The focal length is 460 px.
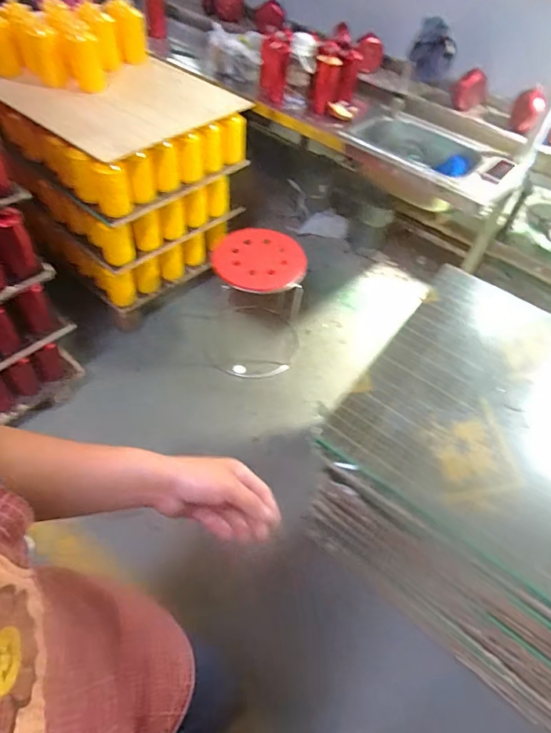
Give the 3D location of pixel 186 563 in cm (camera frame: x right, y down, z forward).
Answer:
(-26.2, 57.7, 139.9)

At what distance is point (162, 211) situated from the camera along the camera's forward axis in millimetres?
1525

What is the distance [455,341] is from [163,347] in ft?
3.666

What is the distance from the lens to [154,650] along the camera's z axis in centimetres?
56.9

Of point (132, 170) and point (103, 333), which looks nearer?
point (132, 170)

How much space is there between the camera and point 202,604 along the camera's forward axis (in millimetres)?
1326

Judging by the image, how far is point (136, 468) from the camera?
1.484 feet

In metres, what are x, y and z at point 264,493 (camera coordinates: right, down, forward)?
(-0.011, 0.136, 0.503)

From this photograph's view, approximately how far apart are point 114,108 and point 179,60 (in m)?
0.617

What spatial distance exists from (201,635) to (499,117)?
6.630 ft

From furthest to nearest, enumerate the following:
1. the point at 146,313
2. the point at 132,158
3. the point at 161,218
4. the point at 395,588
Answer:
1. the point at 146,313
2. the point at 161,218
3. the point at 132,158
4. the point at 395,588

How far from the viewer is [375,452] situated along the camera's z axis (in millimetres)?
832

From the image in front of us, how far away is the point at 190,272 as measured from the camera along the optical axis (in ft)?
6.128

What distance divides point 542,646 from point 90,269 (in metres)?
1.684

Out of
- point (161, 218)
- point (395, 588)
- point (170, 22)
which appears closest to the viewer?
point (395, 588)

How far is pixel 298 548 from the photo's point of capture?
1.385 meters

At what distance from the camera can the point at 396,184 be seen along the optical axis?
1516 millimetres

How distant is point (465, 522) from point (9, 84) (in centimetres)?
174.1

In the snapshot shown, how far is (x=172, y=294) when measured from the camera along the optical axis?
72.89 inches

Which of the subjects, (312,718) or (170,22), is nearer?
(312,718)

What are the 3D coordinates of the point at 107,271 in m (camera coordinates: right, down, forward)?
(-0.598, -0.343, 1.638)

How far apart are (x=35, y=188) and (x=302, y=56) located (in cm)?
101.2
